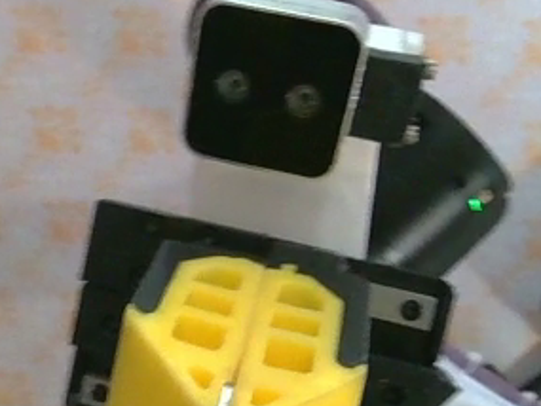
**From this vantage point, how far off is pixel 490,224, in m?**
Close to 0.290 m.

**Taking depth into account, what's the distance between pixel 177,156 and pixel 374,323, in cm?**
Straight line: 53.0 cm.

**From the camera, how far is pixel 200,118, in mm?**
It's roughly 195 mm from the lens.

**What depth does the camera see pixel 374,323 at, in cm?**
About 20.9 cm from the camera.

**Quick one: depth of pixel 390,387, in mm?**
204 mm from the camera.

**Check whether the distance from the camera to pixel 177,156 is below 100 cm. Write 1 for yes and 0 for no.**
1

